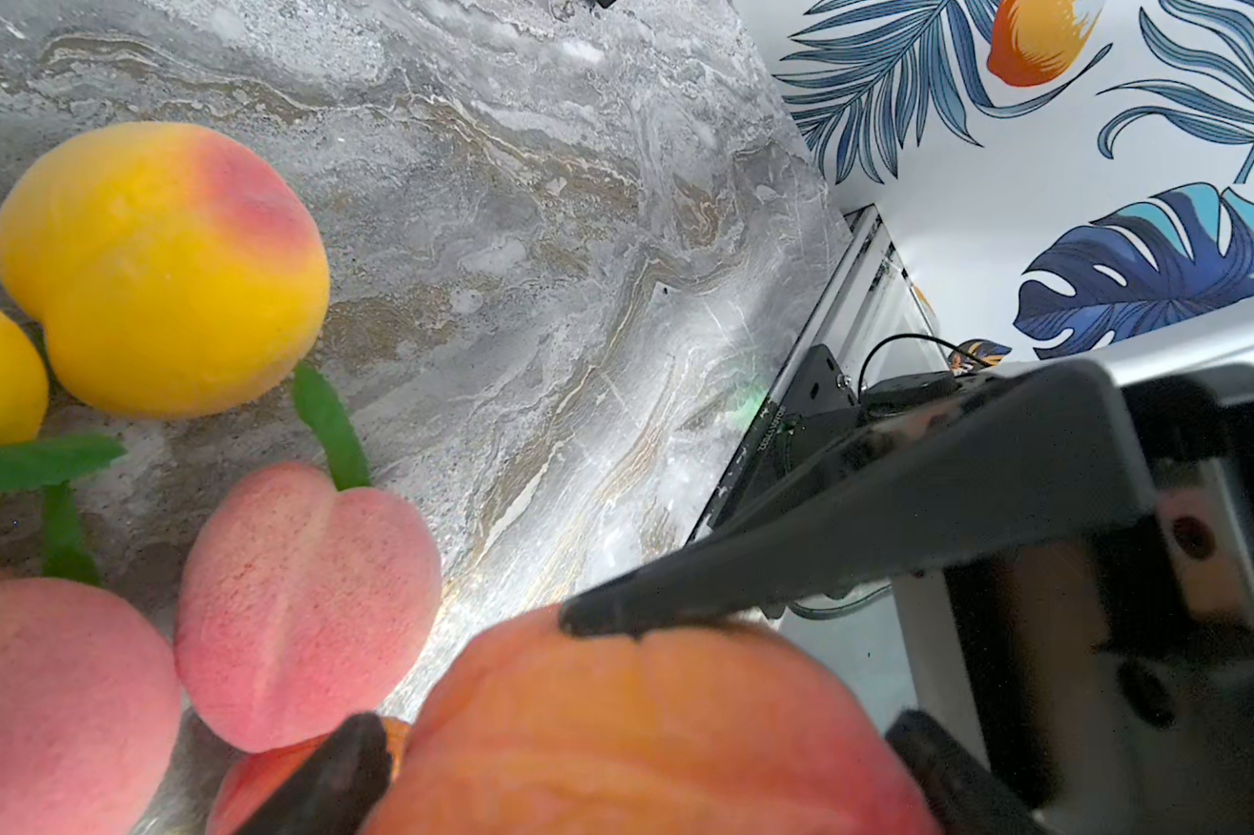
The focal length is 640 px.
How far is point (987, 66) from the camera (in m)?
0.518
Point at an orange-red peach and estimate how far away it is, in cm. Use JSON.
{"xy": [651, 814], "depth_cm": 7.3}
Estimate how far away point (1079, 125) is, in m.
0.510
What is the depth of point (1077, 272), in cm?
57.0
